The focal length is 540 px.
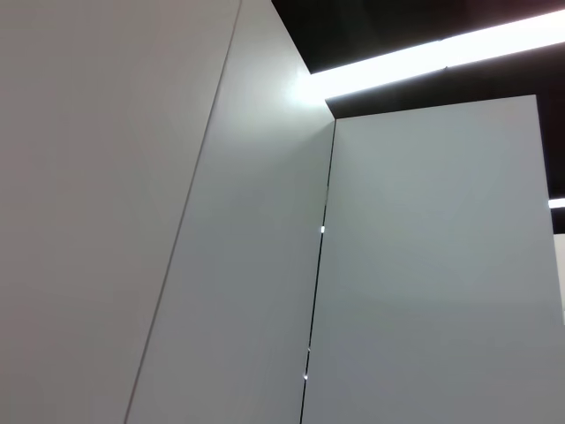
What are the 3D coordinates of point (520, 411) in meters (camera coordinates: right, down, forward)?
(0.363, 0.293, 0.808)

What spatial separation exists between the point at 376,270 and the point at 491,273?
20.2 cm

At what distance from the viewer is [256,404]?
79.2 centimetres

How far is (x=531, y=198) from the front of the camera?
95.8 cm

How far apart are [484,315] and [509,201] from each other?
0.714ft

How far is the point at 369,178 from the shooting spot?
3.708 feet

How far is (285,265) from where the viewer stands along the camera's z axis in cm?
91.4

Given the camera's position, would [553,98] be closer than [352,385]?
No

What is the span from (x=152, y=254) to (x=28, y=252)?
159mm

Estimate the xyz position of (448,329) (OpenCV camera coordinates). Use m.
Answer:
(0.289, 0.194, 0.913)

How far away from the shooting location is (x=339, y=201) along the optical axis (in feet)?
3.732

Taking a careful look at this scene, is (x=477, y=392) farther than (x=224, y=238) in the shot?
Yes

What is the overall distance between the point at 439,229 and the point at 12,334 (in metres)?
0.769

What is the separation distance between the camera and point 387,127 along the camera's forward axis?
1175 mm

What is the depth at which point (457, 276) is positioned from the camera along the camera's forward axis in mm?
949

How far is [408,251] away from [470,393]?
10.73 inches

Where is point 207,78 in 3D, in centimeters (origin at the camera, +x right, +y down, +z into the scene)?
(-9.4, -18.3, 72.5)

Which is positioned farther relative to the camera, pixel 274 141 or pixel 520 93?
pixel 520 93

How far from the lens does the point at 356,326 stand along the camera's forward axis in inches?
38.86

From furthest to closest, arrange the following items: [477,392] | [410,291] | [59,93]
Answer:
[410,291], [477,392], [59,93]

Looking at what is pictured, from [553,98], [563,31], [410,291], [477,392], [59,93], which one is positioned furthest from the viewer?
[553,98]

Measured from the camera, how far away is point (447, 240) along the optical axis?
0.990 meters

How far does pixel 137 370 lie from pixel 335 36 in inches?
110.00
